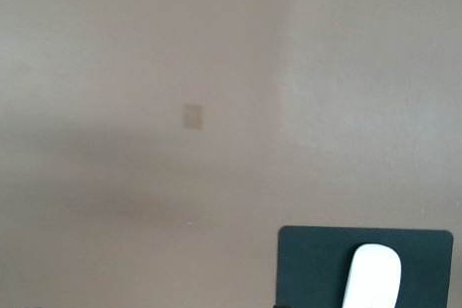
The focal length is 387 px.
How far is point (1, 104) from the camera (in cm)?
49.3
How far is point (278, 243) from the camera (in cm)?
48.3
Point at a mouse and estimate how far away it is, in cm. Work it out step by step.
Location: (370, 288)
Edge pixels: (347, 283), (399, 294)
Size in pixels = √((399 − 347)² + (294 − 283)²) = 53 px
Real size ≈ 6.1 cm
Distance = focal length × real size ÷ size in pixels = 387 × 6.1 ÷ 53 = 44.5 cm
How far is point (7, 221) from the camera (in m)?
0.518
